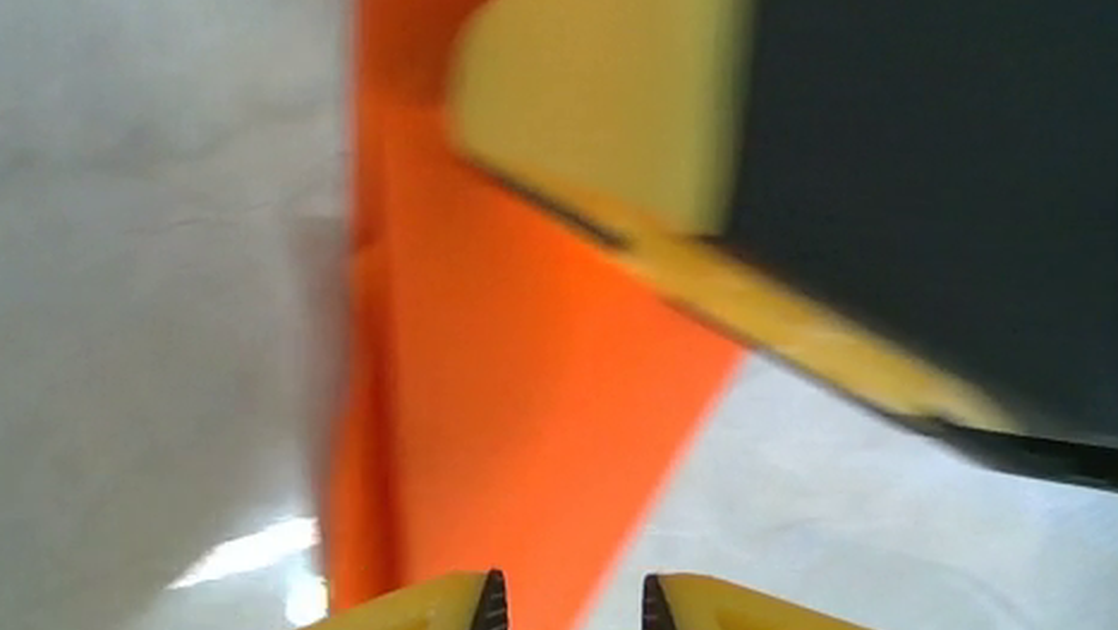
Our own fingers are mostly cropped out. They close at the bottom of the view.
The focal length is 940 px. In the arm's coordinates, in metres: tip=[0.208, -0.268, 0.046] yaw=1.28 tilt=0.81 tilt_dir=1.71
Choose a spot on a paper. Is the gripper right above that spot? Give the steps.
Paper: pixel (506, 360)
Where the gripper would land: (395, 527)
Error right in the picture: about 0.016 m
Error up in the picture: about 0.018 m
Picture right, in the arm's axes = (cos(yaw), sin(yaw)) = (cos(1.28), sin(1.28)) = (0.287, 0.958)
Picture up, in the arm's axes = (-sin(yaw), cos(yaw)) = (-0.958, 0.287)
Move = error right * picture right + error up * picture up = 0.016 * (0.287, 0.958) + 0.018 * (-0.958, 0.287) = (-0.013, 0.020) m
New position = tip + move = (0.208, -0.268) + (-0.013, 0.020) = (0.195, -0.248) m
Length of the move = sqrt((-0.013)^2 + 0.020^2) = 0.024 m
Lined up (within 0.02 m)? 0.024 >= 0.02, so no
